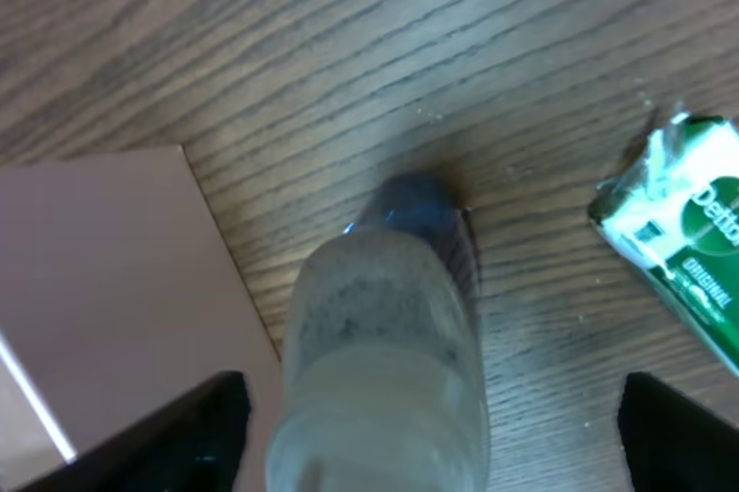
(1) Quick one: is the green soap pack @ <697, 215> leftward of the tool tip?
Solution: No.
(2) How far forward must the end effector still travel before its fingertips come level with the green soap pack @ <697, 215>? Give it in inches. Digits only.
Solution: 3.2
